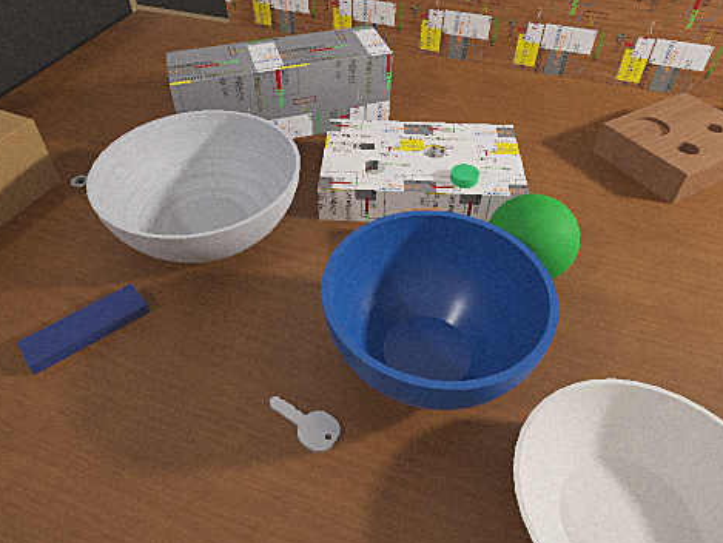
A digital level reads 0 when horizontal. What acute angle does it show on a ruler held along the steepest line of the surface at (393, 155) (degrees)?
0 deg
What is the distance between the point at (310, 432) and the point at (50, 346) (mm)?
191 millimetres
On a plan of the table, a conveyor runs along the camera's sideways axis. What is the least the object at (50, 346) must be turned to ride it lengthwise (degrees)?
41 deg
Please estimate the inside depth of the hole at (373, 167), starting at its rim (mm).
11 millimetres
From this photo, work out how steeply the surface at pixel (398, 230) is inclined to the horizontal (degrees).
84 deg
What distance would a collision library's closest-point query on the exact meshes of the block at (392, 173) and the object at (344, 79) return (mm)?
30 millimetres
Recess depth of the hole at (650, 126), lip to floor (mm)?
4 millimetres
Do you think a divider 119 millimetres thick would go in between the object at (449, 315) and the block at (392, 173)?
no
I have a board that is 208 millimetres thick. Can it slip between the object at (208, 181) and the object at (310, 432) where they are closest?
no
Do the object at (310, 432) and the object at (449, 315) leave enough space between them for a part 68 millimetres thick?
no
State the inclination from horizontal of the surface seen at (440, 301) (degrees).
43 deg
